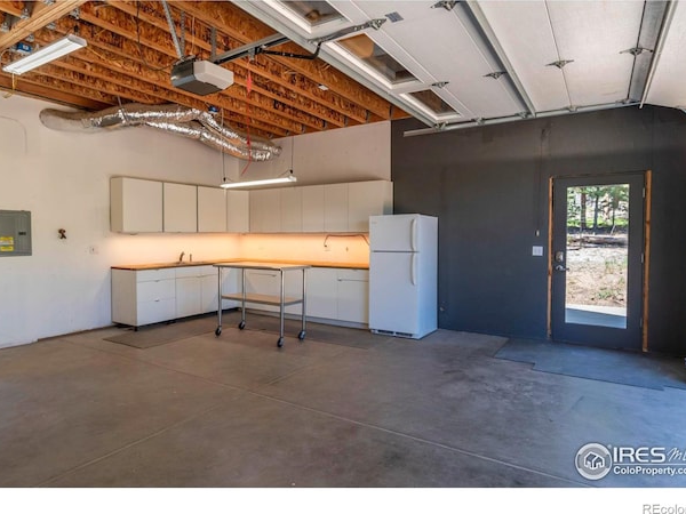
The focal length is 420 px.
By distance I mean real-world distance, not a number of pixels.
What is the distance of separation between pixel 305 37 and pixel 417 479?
10.0 feet

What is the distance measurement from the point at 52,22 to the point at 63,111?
7.80 ft

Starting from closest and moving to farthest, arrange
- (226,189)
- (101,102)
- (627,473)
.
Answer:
(627,473), (101,102), (226,189)

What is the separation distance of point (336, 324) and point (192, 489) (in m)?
4.21

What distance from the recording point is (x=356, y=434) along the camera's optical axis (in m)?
2.86

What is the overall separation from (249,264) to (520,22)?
418 cm

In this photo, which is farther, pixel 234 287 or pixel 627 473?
pixel 234 287

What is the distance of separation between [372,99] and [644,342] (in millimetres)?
4365

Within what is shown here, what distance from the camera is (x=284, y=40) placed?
3448 millimetres

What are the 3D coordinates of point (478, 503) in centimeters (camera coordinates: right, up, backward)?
(69, -125, -214)

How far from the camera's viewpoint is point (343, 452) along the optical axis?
2.62m

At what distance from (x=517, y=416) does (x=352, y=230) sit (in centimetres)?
370

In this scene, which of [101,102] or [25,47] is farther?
[101,102]

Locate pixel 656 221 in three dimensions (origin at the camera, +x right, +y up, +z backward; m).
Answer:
(3.45, 0.40, -4.61)

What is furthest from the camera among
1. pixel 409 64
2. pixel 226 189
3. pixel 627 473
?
pixel 226 189

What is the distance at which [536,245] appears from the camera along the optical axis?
530cm

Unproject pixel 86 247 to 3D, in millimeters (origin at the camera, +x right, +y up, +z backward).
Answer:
(-3468, 132, -5792)

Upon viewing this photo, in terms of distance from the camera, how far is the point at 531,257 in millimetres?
5337

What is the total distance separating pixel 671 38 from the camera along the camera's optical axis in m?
2.70

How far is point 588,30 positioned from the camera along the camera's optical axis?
2.88 metres

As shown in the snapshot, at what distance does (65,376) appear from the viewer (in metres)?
4.05

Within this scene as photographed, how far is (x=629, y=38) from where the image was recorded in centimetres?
297
